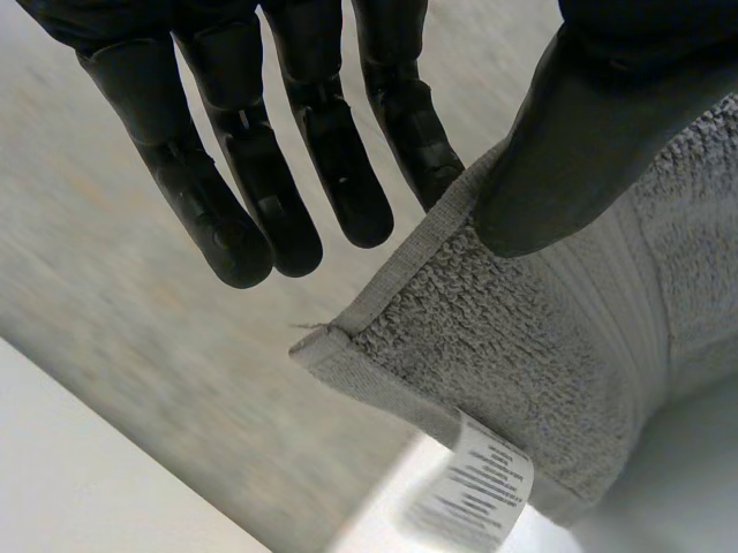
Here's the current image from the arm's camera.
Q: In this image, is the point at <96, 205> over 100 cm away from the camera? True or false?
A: false
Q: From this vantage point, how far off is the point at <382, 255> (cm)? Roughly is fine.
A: roughly 67 cm
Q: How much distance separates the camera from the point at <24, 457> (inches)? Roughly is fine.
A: roughly 20 in
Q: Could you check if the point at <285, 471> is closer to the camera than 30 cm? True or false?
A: false
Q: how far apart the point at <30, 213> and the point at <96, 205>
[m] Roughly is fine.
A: roughly 0.08 m
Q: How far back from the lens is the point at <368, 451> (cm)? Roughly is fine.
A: roughly 66 cm
